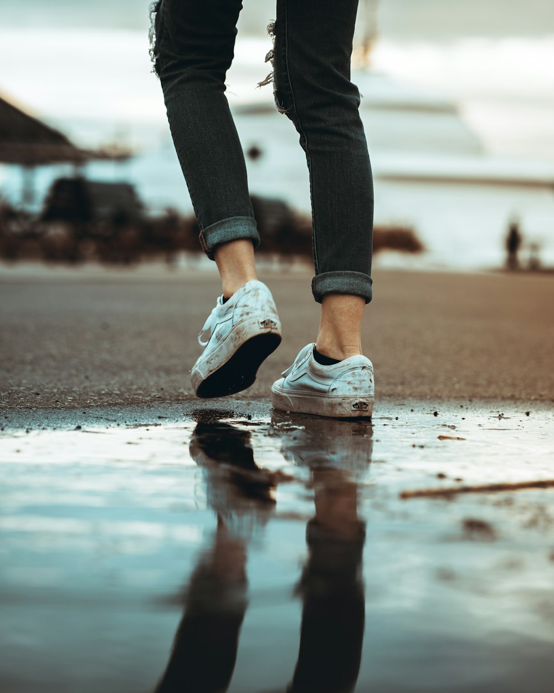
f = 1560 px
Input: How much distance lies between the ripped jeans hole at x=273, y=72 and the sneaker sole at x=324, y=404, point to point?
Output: 0.63 m
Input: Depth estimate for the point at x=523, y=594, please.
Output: 1.85 m
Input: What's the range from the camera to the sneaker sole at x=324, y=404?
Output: 2.81 m
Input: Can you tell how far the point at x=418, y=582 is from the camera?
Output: 1.87 m
